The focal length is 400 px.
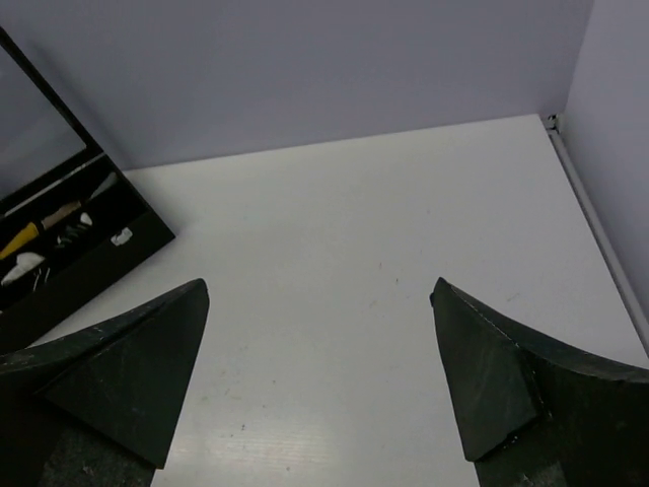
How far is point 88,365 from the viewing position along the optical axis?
0.078m

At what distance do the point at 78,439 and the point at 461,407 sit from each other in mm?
96

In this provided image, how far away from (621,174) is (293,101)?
20.33 inches

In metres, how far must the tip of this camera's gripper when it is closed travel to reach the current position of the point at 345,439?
0.362

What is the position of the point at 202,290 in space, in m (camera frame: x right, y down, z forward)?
(-0.048, 0.018, 0.145)

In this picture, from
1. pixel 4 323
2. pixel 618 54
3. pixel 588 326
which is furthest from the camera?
pixel 4 323

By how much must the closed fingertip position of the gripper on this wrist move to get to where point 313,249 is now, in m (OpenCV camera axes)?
(-0.024, -0.007, 0.473)

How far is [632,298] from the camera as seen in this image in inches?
19.24

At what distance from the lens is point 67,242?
0.687 metres

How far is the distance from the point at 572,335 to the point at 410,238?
0.791 feet

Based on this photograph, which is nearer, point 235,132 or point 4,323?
point 4,323

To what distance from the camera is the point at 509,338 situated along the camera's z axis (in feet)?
0.296

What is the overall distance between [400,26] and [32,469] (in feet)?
2.181

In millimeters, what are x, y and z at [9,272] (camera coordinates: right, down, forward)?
(-539, 52, 656)

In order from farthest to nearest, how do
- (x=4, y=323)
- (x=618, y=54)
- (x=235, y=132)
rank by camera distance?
1. (x=235, y=132)
2. (x=4, y=323)
3. (x=618, y=54)

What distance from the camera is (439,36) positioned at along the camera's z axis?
0.611 metres

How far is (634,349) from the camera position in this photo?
0.441 m

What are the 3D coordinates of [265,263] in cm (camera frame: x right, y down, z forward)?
(-10.6, 3.4, 62.5)

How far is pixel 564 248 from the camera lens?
0.534 meters

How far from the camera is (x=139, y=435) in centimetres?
9.8

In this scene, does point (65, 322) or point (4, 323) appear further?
point (65, 322)

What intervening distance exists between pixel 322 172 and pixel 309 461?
1.524 feet

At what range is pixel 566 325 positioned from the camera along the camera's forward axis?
47.2 cm

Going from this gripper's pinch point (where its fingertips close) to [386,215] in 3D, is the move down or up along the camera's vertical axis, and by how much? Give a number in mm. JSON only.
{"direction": "up", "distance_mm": 59}

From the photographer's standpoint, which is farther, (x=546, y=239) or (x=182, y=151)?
(x=182, y=151)

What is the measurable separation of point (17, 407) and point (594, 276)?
22.95 inches

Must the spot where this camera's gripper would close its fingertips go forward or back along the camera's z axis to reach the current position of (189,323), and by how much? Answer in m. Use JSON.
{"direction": "back", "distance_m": 0.019}
